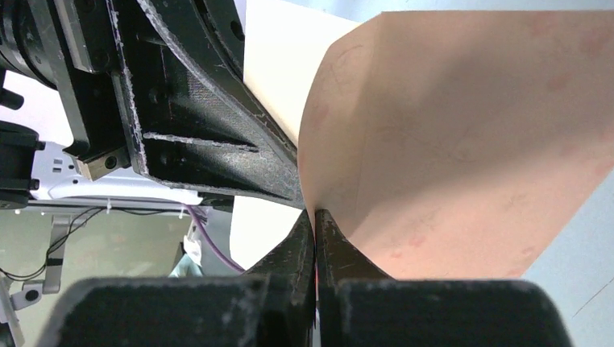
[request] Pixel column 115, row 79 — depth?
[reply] Roughly 13.5 cm.
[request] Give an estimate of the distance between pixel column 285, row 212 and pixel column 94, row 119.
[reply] Roughly 8.7 cm.
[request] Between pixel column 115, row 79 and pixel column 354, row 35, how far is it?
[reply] Roughly 9.3 cm.
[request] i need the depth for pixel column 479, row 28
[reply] Roughly 10.0 cm.
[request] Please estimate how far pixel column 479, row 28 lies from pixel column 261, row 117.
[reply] Roughly 7.9 cm.
